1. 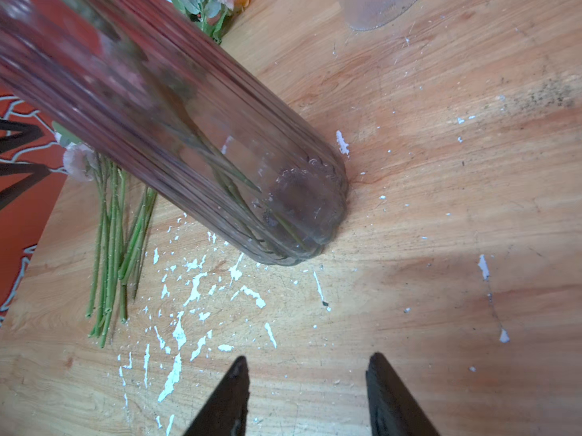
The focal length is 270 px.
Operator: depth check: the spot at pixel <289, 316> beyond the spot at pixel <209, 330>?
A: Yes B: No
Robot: B
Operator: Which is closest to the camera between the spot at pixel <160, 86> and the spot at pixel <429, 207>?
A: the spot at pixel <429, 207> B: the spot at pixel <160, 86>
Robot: B
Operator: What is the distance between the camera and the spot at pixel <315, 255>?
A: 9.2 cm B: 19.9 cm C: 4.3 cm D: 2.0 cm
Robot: B
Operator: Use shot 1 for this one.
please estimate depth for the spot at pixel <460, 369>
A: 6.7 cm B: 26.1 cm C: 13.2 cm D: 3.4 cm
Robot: C
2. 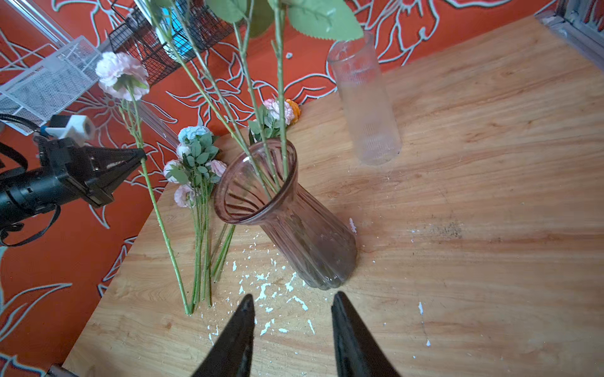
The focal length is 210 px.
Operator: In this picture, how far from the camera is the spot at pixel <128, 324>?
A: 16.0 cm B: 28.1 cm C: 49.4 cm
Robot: C
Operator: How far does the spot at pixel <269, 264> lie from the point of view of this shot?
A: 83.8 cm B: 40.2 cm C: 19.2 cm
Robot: B
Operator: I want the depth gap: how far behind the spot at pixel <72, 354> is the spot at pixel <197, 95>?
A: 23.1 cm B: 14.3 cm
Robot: A
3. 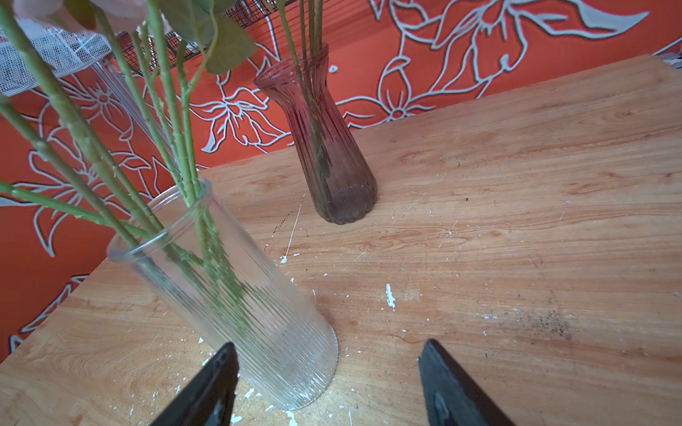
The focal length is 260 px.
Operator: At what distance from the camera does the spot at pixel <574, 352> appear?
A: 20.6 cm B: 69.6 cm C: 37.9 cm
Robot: A
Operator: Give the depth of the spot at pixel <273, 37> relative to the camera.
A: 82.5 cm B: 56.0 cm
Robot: B
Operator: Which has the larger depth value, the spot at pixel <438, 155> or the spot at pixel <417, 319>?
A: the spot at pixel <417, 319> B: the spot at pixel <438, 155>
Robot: B
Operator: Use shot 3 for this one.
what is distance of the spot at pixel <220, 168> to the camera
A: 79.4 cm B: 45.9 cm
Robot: A
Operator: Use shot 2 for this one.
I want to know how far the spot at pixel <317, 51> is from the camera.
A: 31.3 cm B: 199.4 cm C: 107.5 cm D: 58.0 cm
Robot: D
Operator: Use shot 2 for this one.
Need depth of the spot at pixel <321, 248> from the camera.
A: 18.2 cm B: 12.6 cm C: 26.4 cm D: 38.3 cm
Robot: C
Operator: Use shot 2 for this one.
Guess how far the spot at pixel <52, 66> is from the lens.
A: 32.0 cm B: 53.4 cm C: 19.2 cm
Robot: B
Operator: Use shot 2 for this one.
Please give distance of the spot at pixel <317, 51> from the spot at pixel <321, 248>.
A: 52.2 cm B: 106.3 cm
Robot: A
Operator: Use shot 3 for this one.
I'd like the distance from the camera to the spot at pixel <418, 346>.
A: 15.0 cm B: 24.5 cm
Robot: B
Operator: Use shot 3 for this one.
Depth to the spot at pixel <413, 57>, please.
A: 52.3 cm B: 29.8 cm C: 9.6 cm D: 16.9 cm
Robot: A
